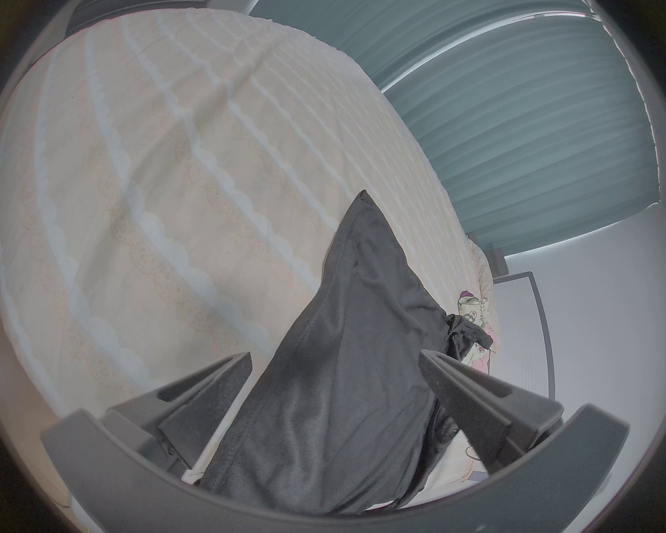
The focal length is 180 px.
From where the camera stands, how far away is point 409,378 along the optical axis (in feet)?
0.856

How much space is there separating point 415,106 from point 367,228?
4.689ft

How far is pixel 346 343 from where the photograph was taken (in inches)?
7.71

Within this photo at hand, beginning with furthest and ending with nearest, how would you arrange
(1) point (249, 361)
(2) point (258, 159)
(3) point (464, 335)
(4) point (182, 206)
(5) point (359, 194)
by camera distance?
(3) point (464, 335), (5) point (359, 194), (2) point (258, 159), (4) point (182, 206), (1) point (249, 361)

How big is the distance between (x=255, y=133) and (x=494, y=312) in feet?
4.257

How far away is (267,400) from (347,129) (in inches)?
18.06

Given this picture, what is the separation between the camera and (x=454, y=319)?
414 millimetres

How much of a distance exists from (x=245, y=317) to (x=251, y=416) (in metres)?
0.081

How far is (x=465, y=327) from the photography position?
41.8 cm

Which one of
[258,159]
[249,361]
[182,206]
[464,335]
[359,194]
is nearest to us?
[249,361]

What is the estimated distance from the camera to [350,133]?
0.336m

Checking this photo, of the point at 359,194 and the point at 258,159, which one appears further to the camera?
the point at 359,194

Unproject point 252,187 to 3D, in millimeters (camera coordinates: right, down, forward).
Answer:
(-81, -79, 165)

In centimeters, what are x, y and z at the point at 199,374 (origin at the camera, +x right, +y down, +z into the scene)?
(-5.7, 4.7, 6.1)

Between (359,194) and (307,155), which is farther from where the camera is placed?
(359,194)

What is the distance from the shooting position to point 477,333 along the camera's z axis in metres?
0.402

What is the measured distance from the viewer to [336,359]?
7.08 inches

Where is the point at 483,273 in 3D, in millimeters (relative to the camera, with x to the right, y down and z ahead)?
(1006, 49, 1003)

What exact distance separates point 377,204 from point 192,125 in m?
0.297

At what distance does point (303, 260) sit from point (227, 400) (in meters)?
0.141

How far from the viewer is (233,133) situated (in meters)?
0.159

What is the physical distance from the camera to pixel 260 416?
0.115 meters

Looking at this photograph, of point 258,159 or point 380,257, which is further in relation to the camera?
point 380,257
